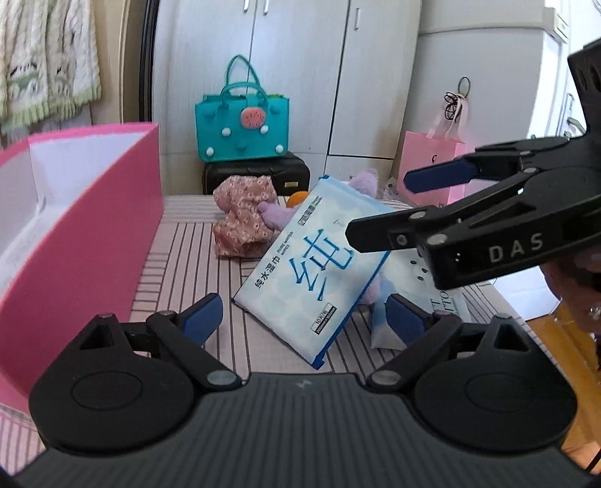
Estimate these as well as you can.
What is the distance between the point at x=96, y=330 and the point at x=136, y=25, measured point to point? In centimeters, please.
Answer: Close to 129.1 cm.
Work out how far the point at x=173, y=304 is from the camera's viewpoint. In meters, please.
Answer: Roughly 0.202 m from the viewpoint.
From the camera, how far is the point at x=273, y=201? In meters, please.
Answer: 0.254 m or so.
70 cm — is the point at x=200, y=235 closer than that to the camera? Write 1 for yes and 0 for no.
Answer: 1
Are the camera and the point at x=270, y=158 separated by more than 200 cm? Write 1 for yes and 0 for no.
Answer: 0
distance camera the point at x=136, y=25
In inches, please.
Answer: Approximately 30.2 in.
